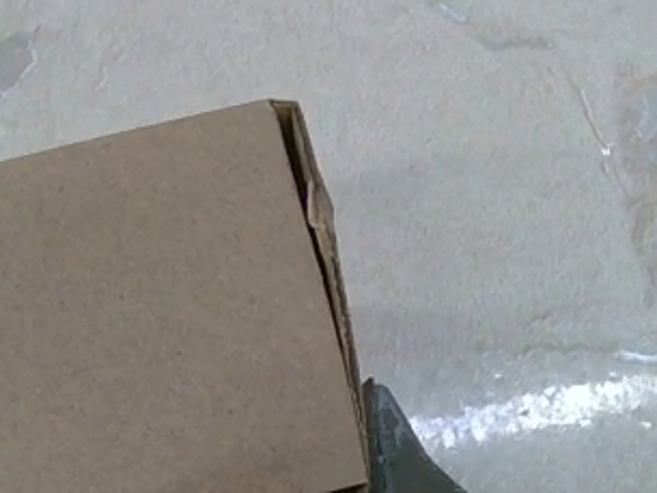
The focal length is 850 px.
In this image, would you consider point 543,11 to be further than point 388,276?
Yes

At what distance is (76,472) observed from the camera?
0.091m

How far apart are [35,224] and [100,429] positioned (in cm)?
2.5

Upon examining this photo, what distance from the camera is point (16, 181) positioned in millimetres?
102

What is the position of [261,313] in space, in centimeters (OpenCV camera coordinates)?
(-0.8, 0.8, 9.6)

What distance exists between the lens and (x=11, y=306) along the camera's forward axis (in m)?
0.096

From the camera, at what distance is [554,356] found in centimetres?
18.7

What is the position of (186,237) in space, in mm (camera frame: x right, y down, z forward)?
(-16, -1, 99)

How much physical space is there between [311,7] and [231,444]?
153mm

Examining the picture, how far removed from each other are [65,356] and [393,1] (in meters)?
0.154

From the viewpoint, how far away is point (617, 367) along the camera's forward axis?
0.611 feet

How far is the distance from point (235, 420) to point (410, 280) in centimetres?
10.6

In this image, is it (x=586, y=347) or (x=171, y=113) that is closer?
(x=586, y=347)

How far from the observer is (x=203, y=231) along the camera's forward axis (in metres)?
0.100

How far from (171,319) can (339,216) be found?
107 mm

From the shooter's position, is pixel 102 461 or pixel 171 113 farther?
pixel 171 113

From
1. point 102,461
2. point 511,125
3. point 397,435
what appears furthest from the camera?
point 511,125

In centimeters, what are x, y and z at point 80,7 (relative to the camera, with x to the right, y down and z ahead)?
(-6.3, -6.0, 22.1)

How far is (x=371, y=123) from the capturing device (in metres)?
0.209

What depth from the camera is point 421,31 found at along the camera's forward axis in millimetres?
218

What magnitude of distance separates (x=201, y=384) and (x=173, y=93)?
13.1 cm

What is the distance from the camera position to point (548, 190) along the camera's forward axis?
0.663 feet

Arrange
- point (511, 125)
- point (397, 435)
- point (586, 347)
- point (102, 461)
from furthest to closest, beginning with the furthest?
point (511, 125) → point (586, 347) → point (397, 435) → point (102, 461)
